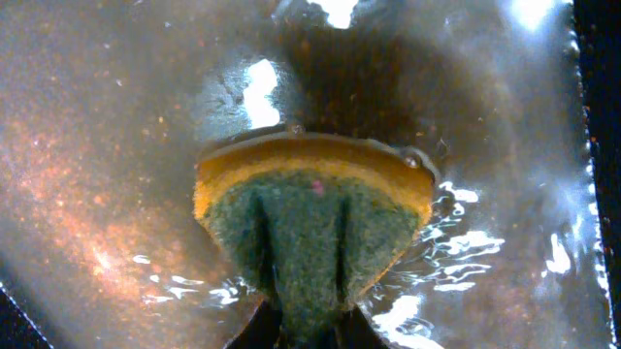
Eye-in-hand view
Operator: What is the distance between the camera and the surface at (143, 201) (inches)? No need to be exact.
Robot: Somewhere near 4 in.
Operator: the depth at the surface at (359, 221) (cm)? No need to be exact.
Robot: 7 cm, roughly.
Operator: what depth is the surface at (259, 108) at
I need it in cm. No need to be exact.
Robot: Estimated at 8 cm.
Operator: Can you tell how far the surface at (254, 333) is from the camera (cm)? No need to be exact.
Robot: The camera is 6 cm from the surface at (254, 333).
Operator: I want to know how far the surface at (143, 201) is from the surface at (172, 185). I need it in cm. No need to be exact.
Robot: approx 1 cm
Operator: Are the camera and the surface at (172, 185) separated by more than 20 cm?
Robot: No.
